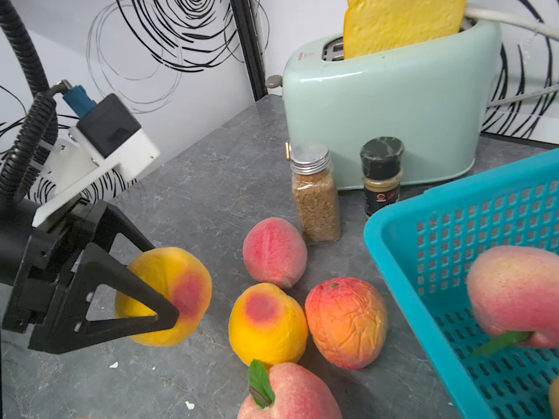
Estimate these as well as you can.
### Reading the objects left to right like words in a sentence, does the toaster come after or before the spice jar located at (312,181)?
After

### Asked to hand over the right-hand one of the two as seen in the picture, which would you give, the ribbed metal lid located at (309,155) or the toaster?
The toaster

